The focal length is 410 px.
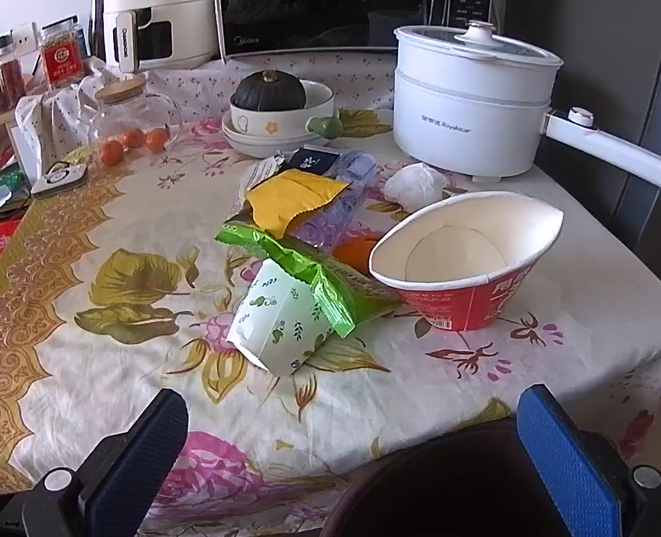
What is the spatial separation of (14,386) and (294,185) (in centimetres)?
31.5

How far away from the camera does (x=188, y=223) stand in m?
0.450

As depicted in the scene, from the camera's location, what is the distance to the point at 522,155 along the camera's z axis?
1.612ft

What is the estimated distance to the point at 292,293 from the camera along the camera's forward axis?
0.306m

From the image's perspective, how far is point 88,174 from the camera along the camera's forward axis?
56.4cm

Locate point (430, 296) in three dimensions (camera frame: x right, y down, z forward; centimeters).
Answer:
(6.6, 1.8, 26.6)

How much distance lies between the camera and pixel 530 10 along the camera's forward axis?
2.256ft

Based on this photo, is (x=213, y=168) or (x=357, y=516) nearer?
(x=357, y=516)

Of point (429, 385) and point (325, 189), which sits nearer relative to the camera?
point (429, 385)

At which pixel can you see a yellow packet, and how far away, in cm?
(294,195), 34.3 cm

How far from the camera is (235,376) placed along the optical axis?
296mm

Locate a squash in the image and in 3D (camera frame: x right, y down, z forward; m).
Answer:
(281,106), at (-0.068, -0.220, 0.524)

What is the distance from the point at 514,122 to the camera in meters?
0.450

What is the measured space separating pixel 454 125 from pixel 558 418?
1.474ft

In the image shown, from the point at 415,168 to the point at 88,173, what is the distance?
0.505m

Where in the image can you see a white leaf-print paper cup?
[281,325]

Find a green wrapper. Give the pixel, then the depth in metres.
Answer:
[307, 272], 0.265 metres

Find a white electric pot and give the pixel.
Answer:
(470,106)

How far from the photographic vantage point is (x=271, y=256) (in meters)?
0.266

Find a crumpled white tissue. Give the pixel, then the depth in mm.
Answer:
(414,185), 439 mm

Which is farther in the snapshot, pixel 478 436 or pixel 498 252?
pixel 498 252

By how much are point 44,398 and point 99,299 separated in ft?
0.387

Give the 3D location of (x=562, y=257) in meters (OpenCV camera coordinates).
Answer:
(0.248, -0.013, 0.390)
